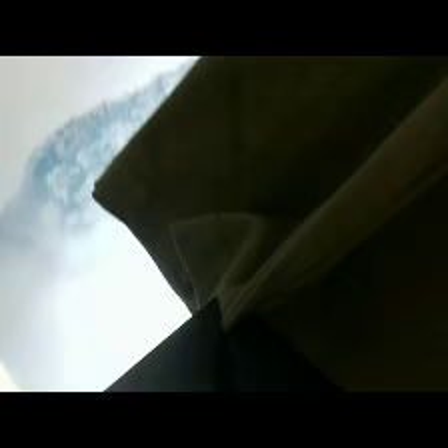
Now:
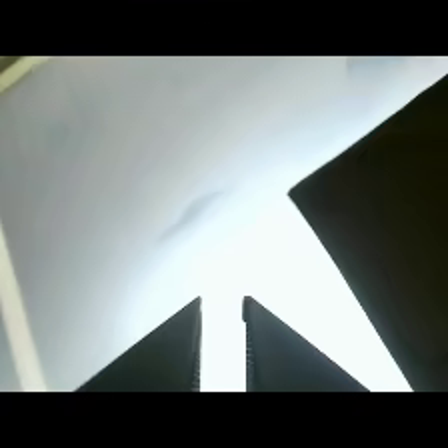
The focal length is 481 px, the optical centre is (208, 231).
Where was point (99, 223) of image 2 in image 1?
out of view
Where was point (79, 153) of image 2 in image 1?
out of view
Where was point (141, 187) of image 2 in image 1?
out of view
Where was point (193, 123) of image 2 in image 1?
out of view
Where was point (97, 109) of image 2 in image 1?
out of view
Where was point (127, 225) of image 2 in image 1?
out of view
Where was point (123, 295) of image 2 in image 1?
out of view
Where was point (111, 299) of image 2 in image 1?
out of view
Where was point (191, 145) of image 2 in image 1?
out of view
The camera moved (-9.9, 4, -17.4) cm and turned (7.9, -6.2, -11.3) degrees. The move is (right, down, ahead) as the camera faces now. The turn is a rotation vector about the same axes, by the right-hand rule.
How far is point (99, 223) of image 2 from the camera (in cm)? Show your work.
Same point in image 1: out of view, so can't triangulate
Depth ≈ 54.8 cm
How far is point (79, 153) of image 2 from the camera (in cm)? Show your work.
Same point in image 1: out of view, so can't triangulate
Depth ≈ 58.9 cm
